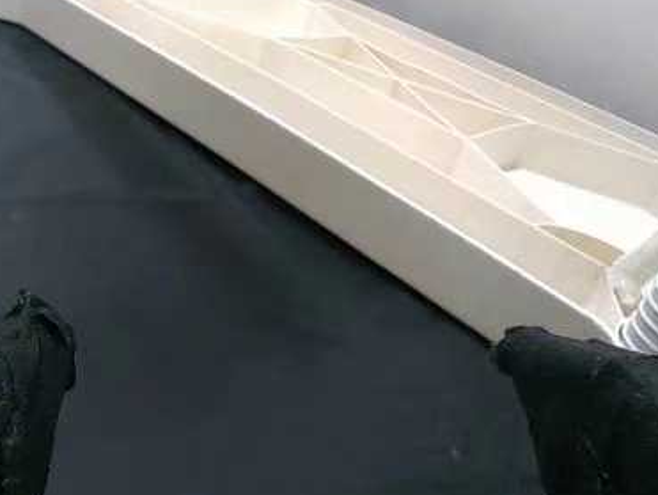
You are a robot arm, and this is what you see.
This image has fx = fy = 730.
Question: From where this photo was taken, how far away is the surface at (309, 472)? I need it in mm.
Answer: 231 mm

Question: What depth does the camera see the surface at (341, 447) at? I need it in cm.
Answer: 24.5 cm

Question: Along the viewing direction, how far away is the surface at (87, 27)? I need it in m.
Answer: 0.458 m

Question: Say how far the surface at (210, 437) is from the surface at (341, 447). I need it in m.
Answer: 0.046 m

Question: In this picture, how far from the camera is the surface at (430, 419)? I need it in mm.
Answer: 273 mm

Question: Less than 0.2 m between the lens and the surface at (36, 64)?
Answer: nope

